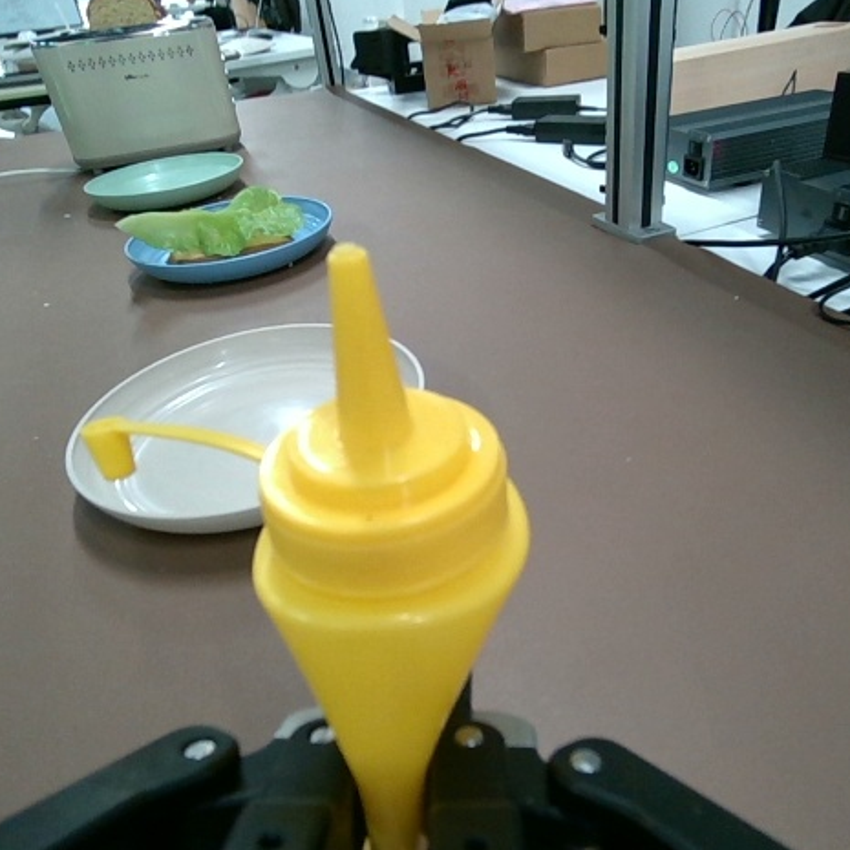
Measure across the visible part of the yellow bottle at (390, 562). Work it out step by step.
Actual size ≈ 3.6 cm
Opposite edges: (265, 521), (503, 600)
Size in pixels = sqrt((503 - 265)^2 + (600 - 521)^2) = 251 px
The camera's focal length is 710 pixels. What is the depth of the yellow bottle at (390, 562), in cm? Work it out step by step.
Depth = focal length * actual size / size in pixels = 710 * 3.6 / 251 = 10.2 cm
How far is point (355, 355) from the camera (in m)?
0.094
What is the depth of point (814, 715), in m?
0.245
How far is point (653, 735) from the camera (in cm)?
24.4
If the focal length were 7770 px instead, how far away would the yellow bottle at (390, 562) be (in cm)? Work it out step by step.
Depth = focal length * actual size / size in pixels = 7770 * 3.6 / 251 = 111.4 cm
